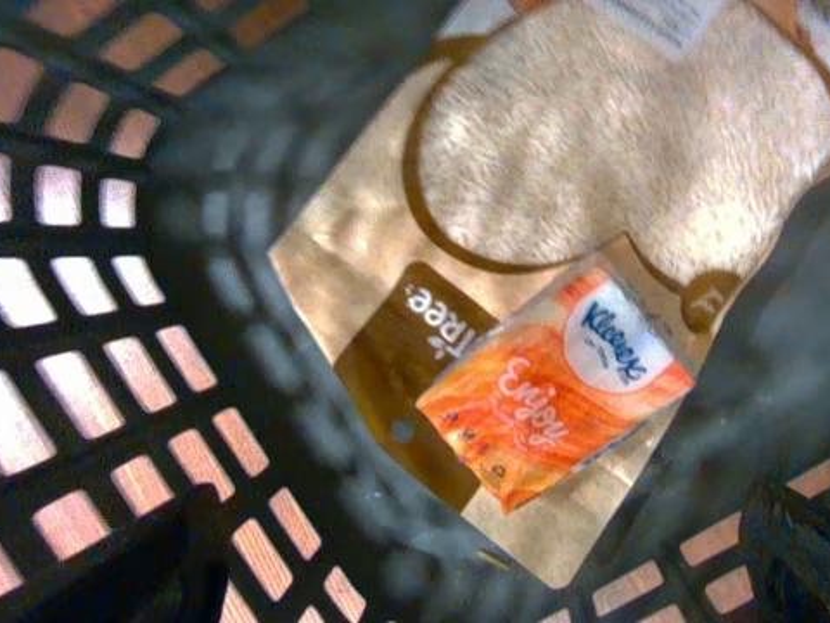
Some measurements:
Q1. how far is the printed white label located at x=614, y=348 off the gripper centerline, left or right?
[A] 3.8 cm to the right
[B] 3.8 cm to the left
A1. A

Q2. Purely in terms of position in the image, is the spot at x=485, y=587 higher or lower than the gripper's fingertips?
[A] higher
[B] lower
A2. B

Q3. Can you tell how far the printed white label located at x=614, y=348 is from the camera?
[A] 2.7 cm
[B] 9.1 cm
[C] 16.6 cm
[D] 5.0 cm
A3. C

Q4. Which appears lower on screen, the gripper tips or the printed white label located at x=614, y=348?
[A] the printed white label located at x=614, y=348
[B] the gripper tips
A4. B

